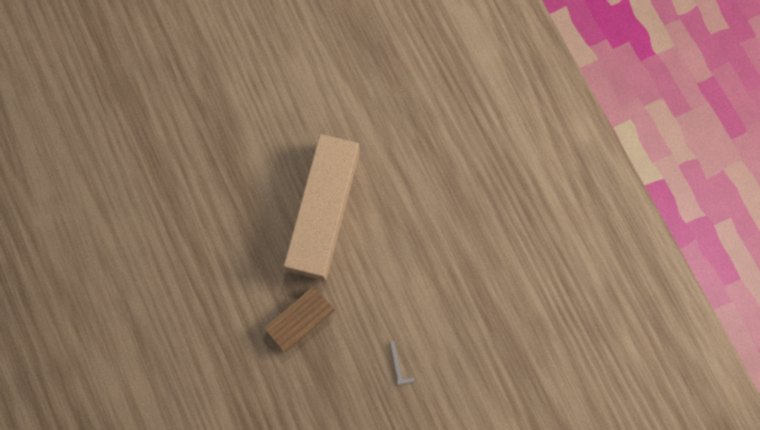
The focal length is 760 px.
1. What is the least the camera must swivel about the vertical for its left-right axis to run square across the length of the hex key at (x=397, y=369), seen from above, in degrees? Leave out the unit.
12
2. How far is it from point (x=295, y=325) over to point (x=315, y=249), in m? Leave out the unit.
0.07
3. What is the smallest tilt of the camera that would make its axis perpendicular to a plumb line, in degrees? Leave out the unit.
79
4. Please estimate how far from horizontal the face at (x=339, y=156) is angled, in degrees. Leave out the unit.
0
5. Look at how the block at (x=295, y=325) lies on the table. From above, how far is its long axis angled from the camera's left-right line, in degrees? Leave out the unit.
41
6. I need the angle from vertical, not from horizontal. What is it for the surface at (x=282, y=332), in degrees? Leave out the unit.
90
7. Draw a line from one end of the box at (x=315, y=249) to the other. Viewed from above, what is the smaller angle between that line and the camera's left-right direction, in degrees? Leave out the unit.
76
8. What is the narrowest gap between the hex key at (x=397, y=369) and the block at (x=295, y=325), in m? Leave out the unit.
0.06
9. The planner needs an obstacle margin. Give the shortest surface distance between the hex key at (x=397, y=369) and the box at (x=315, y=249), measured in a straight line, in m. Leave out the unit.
0.08
